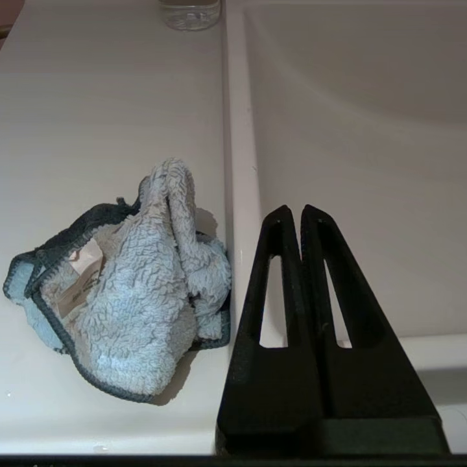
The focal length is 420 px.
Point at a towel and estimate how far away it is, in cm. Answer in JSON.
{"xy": [119, 287], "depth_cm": 19.9}
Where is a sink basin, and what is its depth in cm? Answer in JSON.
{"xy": [390, 93], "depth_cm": 44.2}
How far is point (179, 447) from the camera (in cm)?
21.6
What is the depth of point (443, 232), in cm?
35.1
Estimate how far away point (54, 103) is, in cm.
38.2
